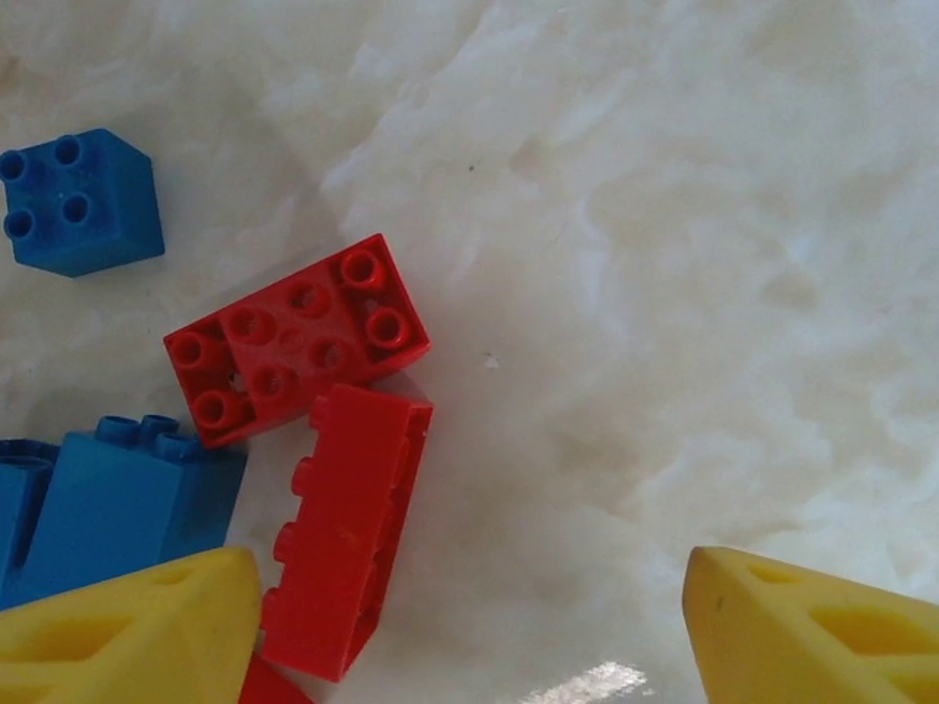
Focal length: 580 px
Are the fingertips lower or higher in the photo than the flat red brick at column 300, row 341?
lower
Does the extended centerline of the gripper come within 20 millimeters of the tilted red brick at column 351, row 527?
no
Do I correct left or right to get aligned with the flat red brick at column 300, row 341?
left
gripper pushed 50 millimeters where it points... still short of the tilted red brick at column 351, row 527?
no
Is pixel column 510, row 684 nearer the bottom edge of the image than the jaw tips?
yes
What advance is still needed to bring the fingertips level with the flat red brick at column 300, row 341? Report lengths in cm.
approx. 6.1 centimeters
